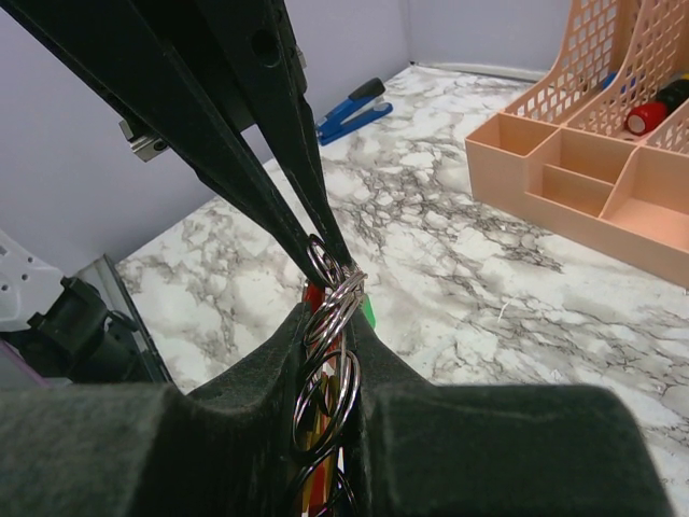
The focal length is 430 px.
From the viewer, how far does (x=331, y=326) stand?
0.131 meters

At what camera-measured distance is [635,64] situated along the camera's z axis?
487 mm

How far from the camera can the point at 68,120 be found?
2.012 feet

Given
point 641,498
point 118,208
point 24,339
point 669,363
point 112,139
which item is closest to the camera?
point 641,498

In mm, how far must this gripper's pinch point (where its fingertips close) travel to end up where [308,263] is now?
18

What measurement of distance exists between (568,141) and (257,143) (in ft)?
1.841

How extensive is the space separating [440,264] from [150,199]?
1.720 ft

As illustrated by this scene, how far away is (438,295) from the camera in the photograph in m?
0.456

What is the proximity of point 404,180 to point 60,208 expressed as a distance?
0.535 m

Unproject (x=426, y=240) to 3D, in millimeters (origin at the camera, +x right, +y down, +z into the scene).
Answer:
(98, -24, 518)

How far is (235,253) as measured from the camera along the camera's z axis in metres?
0.619

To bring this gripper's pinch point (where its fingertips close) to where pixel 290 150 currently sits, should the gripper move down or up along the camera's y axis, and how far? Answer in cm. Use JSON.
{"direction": "up", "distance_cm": 5.3}

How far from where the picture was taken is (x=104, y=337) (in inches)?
18.73

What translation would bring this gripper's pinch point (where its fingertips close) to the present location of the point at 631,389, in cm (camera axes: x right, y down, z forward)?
(23.4, 8.5, 18.5)

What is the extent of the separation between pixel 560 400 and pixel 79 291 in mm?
500

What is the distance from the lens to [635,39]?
1.514ft

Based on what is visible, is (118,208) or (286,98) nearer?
(286,98)

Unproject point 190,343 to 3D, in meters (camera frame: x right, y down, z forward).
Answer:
(-0.193, 0.102, 0.521)

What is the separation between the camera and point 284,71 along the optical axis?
123 mm

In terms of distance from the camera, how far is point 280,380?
0.081 m

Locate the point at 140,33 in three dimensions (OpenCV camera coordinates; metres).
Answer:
(-0.051, -0.056, 0.104)

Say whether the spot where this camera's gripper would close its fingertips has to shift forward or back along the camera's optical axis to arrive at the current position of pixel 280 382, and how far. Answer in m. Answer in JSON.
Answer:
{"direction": "back", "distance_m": 0.069}

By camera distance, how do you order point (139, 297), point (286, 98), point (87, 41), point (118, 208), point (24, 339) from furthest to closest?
point (118, 208) > point (139, 297) > point (24, 339) > point (286, 98) > point (87, 41)

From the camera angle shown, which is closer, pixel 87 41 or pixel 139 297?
pixel 87 41

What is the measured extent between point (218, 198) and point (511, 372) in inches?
22.32

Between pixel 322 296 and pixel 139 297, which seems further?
pixel 139 297

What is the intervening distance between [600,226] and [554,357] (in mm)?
140
